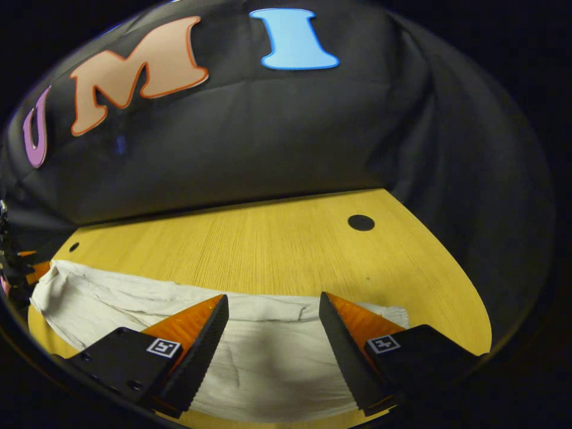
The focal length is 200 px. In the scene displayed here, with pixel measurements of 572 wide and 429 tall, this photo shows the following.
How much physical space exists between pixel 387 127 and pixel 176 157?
596 millimetres

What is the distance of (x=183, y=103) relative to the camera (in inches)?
13.06

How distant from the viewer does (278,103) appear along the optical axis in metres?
0.381

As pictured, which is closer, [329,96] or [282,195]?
[329,96]

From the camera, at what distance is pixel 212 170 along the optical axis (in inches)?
17.69

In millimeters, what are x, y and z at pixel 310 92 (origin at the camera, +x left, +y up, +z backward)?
(-65, 332, -371)

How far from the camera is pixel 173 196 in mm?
466

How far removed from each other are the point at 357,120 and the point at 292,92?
0.191 meters

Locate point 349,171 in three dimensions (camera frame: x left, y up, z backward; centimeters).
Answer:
(-18.5, 14.0, -52.4)

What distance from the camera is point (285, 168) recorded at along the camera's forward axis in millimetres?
486

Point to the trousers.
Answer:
(258, 351)

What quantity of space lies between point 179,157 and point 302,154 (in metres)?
0.316

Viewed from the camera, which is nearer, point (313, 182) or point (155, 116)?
point (155, 116)

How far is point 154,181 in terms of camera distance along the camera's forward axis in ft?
1.405

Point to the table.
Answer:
[270,244]

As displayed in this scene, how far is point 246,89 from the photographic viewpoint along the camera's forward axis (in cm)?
34.8

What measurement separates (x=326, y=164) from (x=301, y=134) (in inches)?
4.65

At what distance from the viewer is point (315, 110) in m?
0.403
